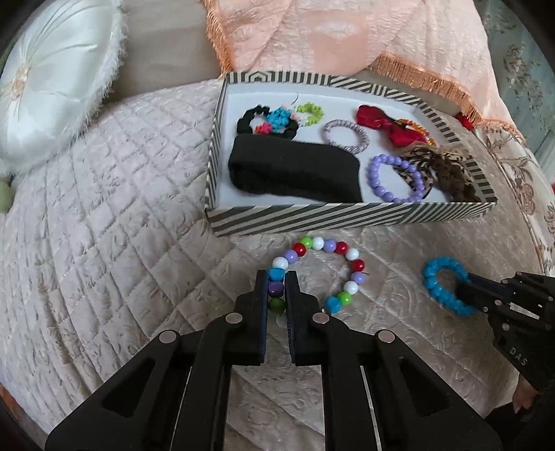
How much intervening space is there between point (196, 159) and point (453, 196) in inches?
11.24

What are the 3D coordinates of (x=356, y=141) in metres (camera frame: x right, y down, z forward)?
(0.093, -0.098, 0.216)

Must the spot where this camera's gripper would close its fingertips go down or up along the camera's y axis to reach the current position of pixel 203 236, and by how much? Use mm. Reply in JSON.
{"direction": "up", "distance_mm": 28}

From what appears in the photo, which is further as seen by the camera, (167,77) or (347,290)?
(167,77)

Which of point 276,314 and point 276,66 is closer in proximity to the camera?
point 276,314

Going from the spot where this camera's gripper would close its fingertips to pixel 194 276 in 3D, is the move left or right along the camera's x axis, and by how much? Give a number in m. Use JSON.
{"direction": "left", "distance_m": 0.054}

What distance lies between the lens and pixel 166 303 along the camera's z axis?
12.3 cm

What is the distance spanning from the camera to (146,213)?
0.159 m

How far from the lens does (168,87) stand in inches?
12.93

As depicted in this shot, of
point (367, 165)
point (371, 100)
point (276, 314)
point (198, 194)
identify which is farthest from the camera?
point (371, 100)

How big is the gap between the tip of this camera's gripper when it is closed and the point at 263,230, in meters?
0.038

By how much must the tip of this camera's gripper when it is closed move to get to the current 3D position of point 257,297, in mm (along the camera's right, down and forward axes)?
(-7, -3, -38)

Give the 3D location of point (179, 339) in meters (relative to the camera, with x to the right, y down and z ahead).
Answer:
(-0.034, 0.040, 0.064)

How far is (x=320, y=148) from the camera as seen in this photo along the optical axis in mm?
164

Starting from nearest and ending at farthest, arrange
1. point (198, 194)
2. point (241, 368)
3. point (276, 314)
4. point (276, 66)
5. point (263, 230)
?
point (241, 368) → point (276, 314) → point (263, 230) → point (198, 194) → point (276, 66)

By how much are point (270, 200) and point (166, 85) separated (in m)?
0.383

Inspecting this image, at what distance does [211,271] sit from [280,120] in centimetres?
16.2

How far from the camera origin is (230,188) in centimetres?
16.9

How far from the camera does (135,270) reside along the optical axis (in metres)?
0.133

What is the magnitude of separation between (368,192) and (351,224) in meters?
0.048

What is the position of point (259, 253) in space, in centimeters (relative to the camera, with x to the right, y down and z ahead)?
(-1.0, 1.8, 14.7)

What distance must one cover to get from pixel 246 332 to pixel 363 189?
0.159 m

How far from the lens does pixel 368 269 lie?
0.145 m

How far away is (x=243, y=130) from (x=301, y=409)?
0.764 ft

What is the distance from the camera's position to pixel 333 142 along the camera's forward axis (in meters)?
0.206

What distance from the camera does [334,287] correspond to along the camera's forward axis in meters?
0.137

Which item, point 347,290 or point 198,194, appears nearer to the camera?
point 347,290
